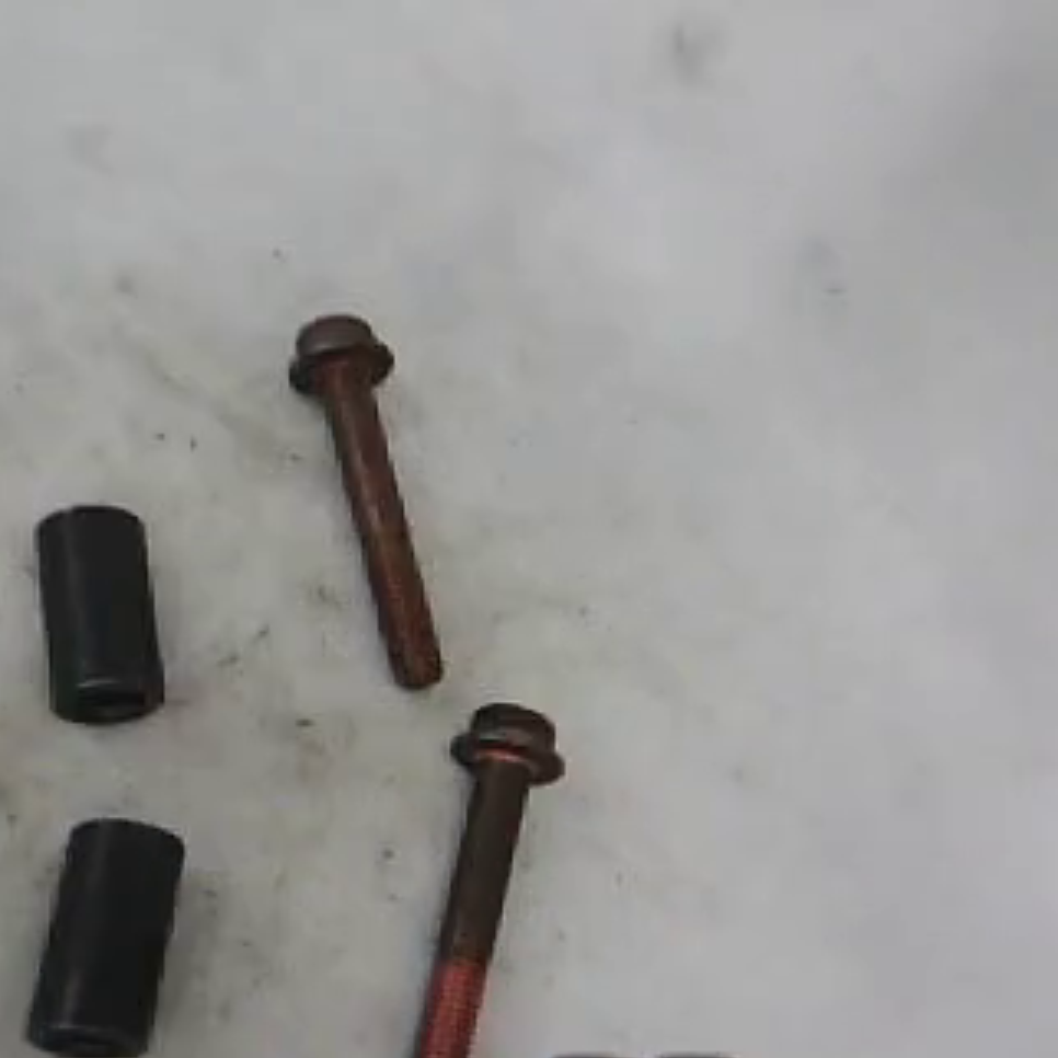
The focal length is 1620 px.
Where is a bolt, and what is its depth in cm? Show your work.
Position in the image: (343, 359)
Edge pixels: (323, 317), (439, 645)
Size in the image = sqrt((439 - 323)^2 + (645 - 317)^2) = 348 px
Actual size: about 6.7 cm
Distance = focal length * actual size / size in the image = 1620 * 6.7 / 348 = 31.2 cm
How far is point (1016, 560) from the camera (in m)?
0.362
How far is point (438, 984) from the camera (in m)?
0.265
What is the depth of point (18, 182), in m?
0.313
